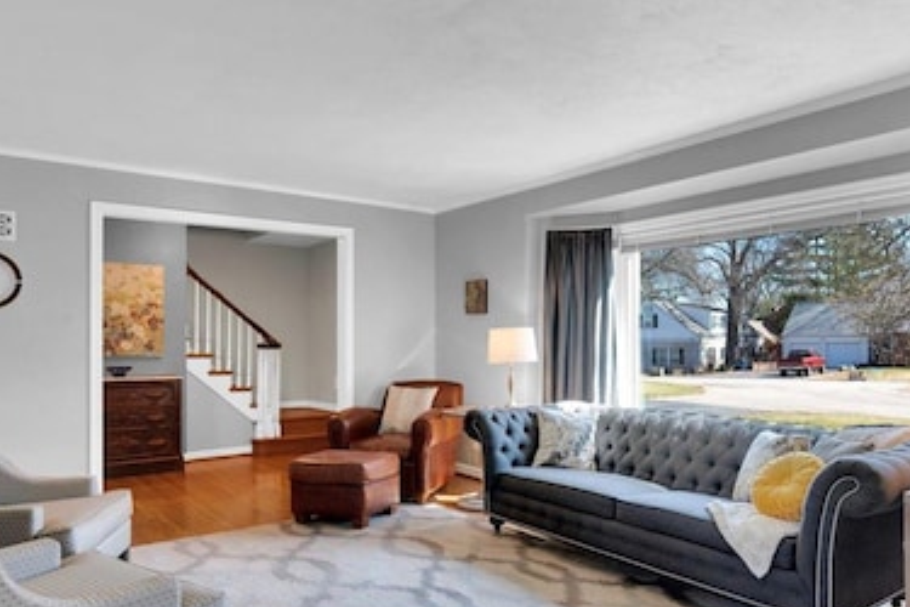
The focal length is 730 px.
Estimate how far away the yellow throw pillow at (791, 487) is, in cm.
320.1
